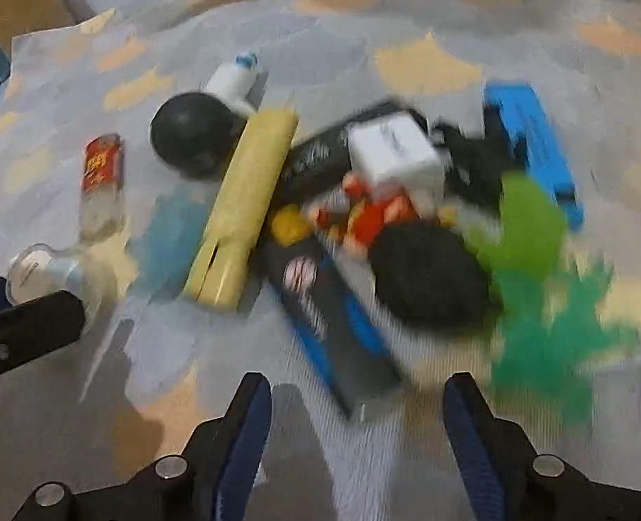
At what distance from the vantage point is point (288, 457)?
121 millimetres

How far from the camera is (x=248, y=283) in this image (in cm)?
15.7

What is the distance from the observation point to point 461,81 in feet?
0.642

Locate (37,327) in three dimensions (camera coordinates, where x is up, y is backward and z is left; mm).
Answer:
(-21, -116, 93)

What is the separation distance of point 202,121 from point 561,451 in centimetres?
18.2

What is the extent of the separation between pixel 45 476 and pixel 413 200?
0.177 meters

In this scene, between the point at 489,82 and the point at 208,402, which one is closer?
the point at 208,402

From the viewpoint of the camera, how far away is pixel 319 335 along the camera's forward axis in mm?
130

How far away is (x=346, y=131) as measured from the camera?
0.174 meters

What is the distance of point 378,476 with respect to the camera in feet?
0.368

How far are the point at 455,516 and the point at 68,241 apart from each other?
0.683ft

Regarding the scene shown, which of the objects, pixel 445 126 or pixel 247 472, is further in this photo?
pixel 445 126

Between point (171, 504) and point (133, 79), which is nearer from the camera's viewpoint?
point (171, 504)

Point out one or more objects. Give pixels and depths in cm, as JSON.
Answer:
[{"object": "dark box", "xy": [340, 330], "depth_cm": 12.9}]

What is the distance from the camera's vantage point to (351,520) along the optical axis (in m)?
0.107

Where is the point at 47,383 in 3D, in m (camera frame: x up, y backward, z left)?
(-0.051, -0.152, 0.118)

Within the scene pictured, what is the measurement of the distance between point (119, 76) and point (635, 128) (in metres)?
0.340

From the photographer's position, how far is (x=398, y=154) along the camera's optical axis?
0.143 meters
